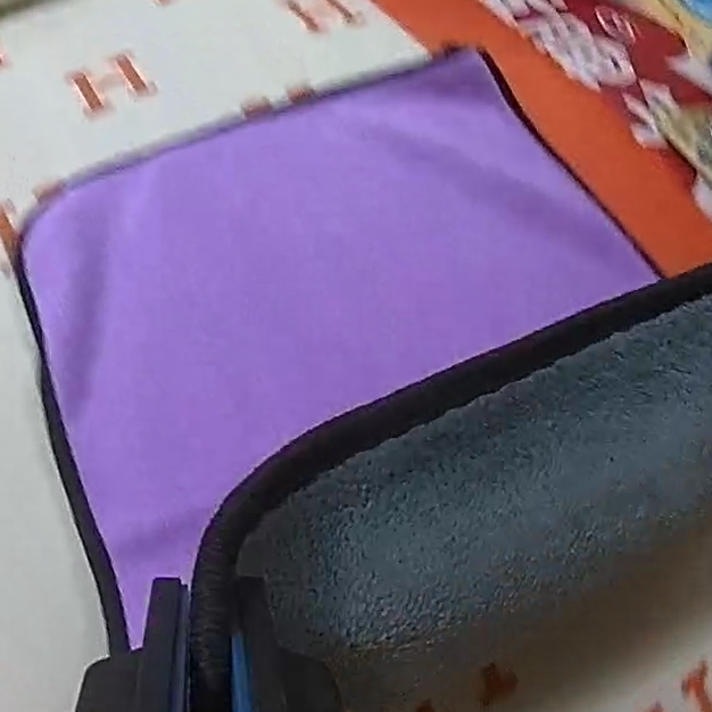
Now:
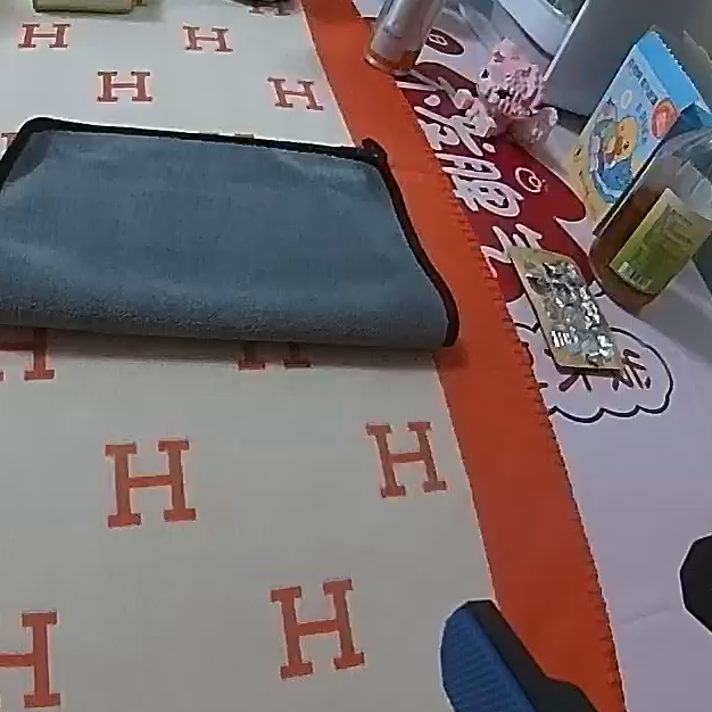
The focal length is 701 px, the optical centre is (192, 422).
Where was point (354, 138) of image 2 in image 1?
[423, 44]
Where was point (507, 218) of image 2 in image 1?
[629, 85]
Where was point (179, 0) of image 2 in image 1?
out of view
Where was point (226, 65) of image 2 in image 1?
[218, 6]
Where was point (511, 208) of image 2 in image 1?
[624, 69]
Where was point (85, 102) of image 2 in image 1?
[74, 127]
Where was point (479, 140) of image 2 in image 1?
out of view
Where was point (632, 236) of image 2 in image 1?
out of view
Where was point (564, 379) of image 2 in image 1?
out of view
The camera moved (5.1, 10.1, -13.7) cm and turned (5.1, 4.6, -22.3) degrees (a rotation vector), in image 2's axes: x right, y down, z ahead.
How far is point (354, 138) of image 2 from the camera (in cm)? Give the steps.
Match in image 1: (423, 44)
Lens distortion: too large to triangulate
Estimated depth ≈ 54.0 cm
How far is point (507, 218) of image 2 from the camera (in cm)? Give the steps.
Match in image 1: (629, 85)
Lens distortion: too large to triangulate
Estimated depth ≈ 52.8 cm
